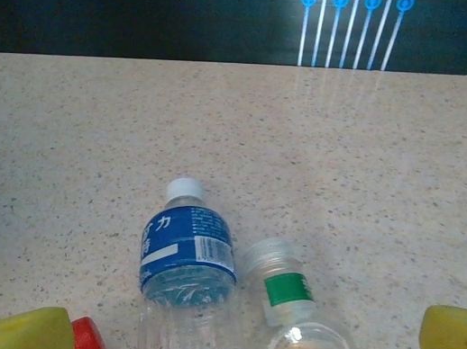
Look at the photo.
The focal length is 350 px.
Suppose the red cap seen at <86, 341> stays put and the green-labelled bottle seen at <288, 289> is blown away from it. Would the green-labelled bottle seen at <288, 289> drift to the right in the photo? yes
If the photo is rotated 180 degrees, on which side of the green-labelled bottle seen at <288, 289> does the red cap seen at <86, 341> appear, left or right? right
